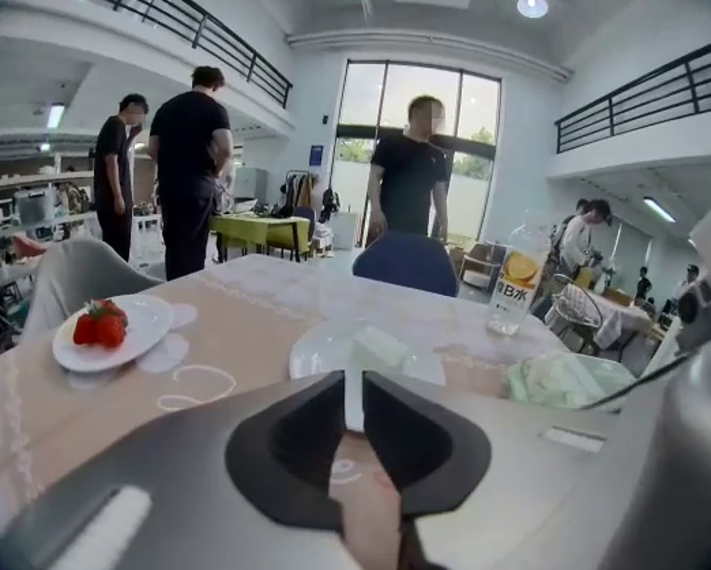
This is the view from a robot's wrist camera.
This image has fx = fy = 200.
Let me know the depth of point [356, 359]. No need to be exact.

Close to 0.2 metres.

Give the depth of the plate located at [313, 356] relative to the camera. No need to be exact.

Somewhere near 0.2 metres.

From where this photo was taken, how far away is point [476, 280]? No need to be exact.

It's 3.1 metres away.

I'm trying to figure out if point [320, 254] or point [390, 250] is closer to the camera. Which?

Closer: point [390, 250]

